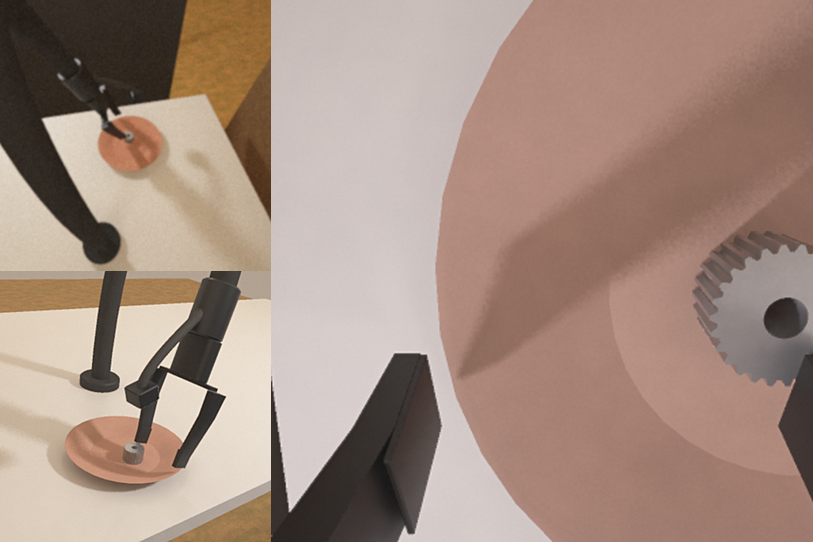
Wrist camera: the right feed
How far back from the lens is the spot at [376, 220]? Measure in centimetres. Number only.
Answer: 14.1
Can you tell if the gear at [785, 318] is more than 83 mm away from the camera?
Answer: yes
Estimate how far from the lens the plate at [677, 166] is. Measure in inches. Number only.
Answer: 4.9
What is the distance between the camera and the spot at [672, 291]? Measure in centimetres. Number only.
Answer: 13.1
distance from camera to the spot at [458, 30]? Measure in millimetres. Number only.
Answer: 128
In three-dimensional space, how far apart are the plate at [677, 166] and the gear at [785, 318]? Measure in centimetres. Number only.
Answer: 4.6
